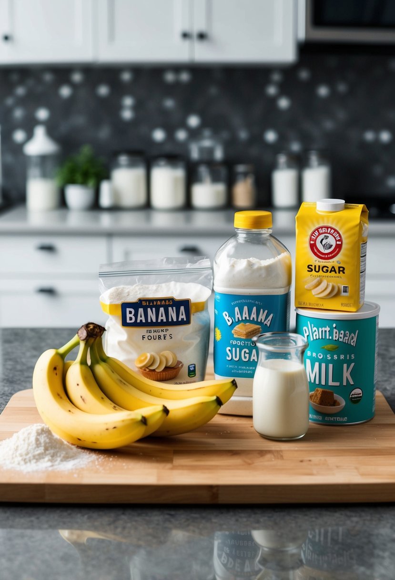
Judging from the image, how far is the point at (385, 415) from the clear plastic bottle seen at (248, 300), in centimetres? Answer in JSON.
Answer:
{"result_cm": 21.4}
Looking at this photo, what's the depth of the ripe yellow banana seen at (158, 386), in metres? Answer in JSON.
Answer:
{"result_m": 1.217}
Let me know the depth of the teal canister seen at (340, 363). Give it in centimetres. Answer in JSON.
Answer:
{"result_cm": 120.4}
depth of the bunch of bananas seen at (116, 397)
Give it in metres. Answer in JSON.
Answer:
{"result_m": 1.183}
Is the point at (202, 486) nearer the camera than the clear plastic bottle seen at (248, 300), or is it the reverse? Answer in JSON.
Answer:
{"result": "point at (202, 486)"}
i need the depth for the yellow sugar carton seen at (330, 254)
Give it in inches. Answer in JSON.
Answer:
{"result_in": 47.1}
